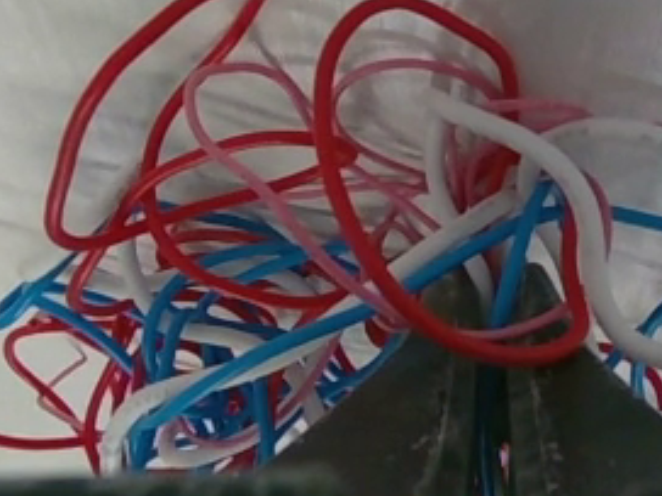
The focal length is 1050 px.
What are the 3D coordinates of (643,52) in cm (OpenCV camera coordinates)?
(3.6, -2.3, 11.7)

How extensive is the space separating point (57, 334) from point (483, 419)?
0.524 ft

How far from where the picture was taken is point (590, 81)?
12.4 centimetres

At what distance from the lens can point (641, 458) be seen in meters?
0.078

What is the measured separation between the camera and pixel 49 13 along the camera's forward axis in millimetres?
142

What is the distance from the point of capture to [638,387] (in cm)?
18.1

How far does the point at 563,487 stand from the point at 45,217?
0.120 meters

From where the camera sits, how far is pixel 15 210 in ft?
0.628

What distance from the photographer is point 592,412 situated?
0.088 metres

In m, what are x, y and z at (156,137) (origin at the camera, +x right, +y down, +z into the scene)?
(-0.024, -0.016, 0.154)

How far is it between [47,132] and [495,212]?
0.078m

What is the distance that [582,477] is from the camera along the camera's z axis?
0.074 metres

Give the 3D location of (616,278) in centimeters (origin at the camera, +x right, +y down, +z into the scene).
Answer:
(4.4, 0.5, 15.9)

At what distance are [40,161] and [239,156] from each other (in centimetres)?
3.9

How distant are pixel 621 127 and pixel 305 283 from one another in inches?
2.42

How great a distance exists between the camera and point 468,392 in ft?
0.321

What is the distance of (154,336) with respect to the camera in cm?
17.9

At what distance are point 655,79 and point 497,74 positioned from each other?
0.019 m
